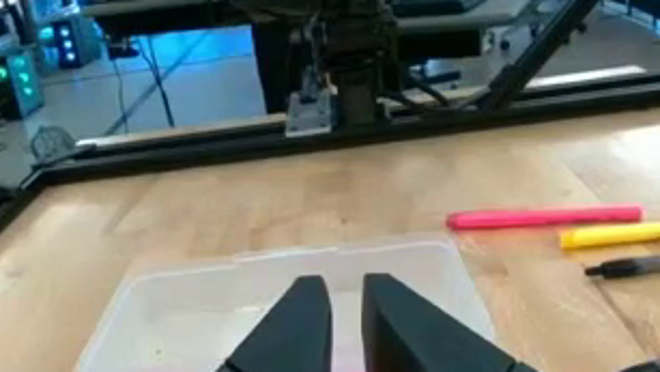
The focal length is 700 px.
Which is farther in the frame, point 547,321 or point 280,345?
point 547,321

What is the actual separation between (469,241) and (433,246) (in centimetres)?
9.8

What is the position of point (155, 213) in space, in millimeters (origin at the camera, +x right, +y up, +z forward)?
(-166, -27, 651)

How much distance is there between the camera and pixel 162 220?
63.1 cm

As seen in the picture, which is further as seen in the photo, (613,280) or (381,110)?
(381,110)

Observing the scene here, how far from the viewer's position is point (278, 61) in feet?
3.816

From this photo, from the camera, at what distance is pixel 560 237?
0.506 m

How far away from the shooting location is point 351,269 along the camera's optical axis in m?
0.442

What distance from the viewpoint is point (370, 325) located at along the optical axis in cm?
9.8

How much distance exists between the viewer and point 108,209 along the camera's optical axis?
67.9 centimetres

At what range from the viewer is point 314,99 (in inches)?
33.55

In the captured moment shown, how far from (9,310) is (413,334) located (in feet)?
1.631

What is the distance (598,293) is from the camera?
43.7 centimetres

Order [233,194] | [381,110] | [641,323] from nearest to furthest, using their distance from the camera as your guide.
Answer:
[641,323], [233,194], [381,110]

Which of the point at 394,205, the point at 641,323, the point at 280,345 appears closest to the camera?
the point at 280,345

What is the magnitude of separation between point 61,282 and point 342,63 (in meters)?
0.373

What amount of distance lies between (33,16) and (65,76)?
525 mm

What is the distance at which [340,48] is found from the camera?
2.402ft

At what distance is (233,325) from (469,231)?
0.201 meters

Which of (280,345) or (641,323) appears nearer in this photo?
(280,345)

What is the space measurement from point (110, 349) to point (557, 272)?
288 millimetres

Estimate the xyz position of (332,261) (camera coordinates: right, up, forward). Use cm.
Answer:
(0.0, -4.8, 44.6)

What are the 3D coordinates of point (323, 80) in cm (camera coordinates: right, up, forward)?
(-1.0, 13.1, 86.9)
